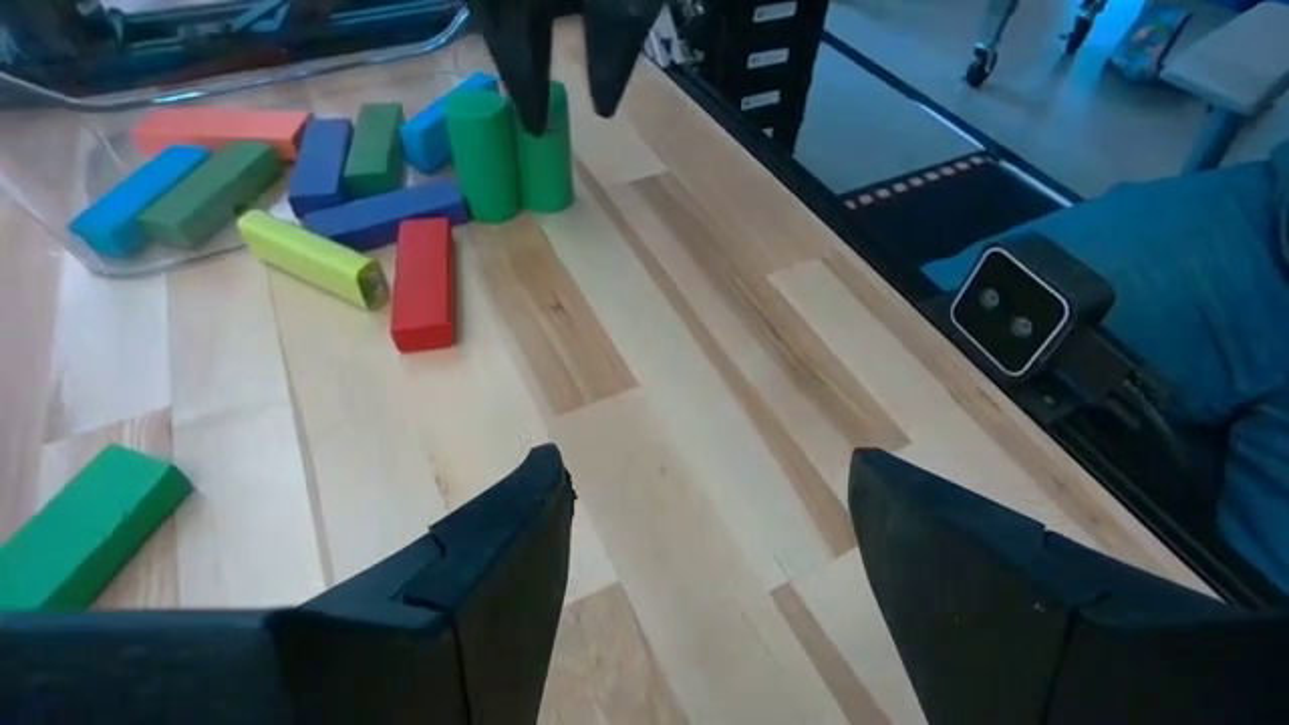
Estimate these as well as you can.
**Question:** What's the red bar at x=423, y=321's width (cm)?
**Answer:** roughly 2.7 centimetres

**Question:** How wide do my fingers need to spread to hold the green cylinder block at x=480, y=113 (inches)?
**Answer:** About 1.2 inches, judging by the image.

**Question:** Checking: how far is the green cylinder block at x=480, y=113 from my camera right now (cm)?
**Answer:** 30.1 centimetres, roughly.

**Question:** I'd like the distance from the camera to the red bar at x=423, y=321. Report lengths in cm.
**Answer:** Around 27.7 centimetres.

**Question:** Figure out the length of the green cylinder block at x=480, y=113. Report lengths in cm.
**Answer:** I'd put the green cylinder block at x=480, y=113 at 6.3 centimetres.

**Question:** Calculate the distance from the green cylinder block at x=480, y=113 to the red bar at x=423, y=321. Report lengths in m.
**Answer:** Somewhere around 0.102 metres.

